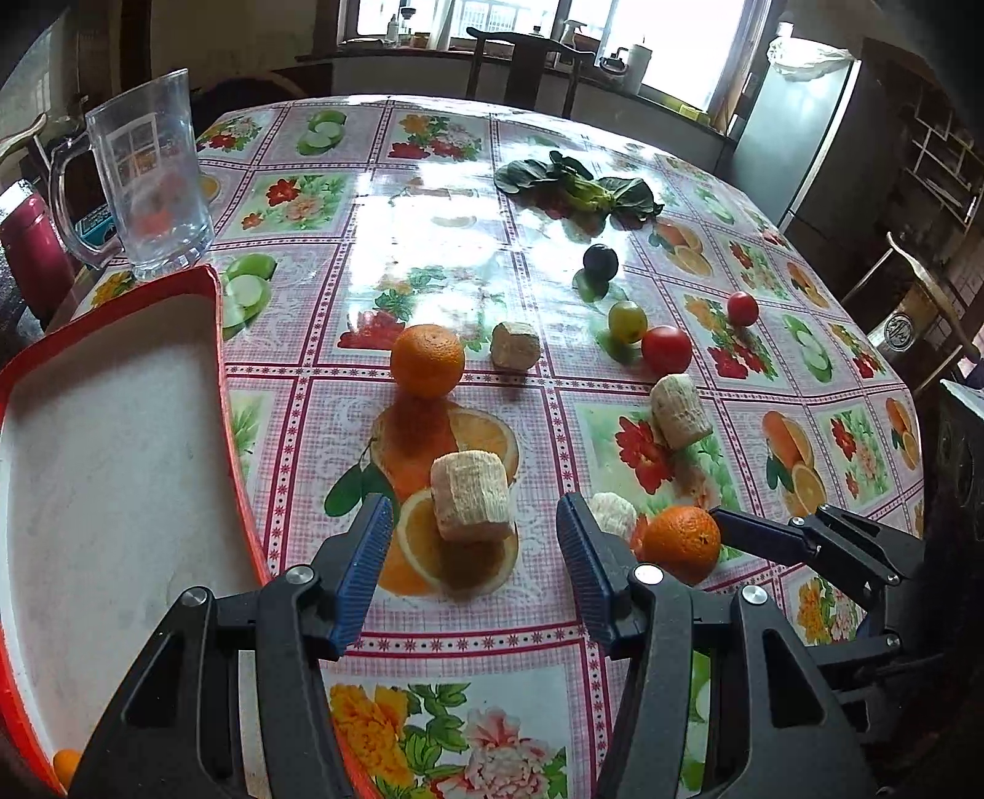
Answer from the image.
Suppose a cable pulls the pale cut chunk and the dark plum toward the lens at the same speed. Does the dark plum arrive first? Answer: no
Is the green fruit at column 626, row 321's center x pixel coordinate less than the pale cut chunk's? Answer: no
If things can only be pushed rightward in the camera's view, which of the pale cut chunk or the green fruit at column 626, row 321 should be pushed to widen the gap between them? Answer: the green fruit
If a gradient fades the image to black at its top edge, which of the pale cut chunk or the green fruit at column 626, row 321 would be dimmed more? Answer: the green fruit
